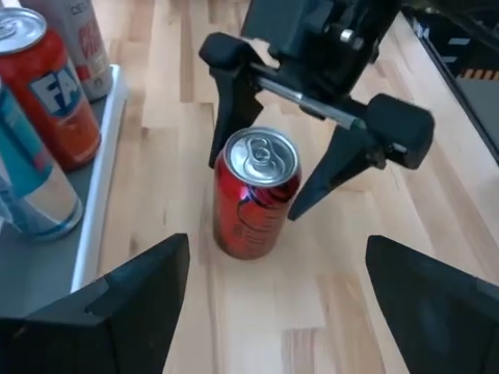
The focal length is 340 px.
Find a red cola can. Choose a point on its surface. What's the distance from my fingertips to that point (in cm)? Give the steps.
Where the fingertips would meet: pixel (279, 249), depth: about 11.0 cm
Red cola can: pixel (258, 166), depth: about 23.4 cm
Forward = object depth - fingertip depth = 23.4 - 11.0 = 12.4 cm
Right of the fingertips: about -0.3 cm
Down from the fingertips: about -3.5 cm
Distance = sqrt(forward^2 + right^2 + down^2) = sqrt(12.4^2 + (-0.3)^2 + (-3.5)^2) = 12.9 cm
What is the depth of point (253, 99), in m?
0.286
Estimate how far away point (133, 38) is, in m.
0.495
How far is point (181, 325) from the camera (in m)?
0.284
